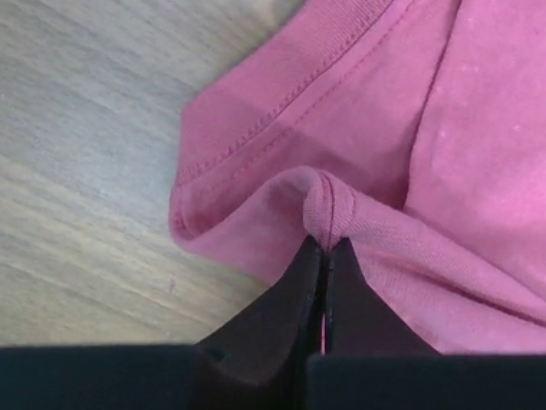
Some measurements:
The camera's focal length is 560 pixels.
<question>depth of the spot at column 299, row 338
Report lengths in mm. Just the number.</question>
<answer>84</answer>
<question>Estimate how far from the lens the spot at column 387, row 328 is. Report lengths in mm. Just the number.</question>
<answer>86</answer>
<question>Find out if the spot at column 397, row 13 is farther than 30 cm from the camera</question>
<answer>No</answer>
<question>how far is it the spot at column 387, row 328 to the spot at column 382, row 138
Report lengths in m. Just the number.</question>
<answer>0.118</answer>
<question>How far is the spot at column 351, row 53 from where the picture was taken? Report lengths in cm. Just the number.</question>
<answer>18.1</answer>
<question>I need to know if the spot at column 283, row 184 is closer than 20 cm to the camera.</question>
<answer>Yes</answer>
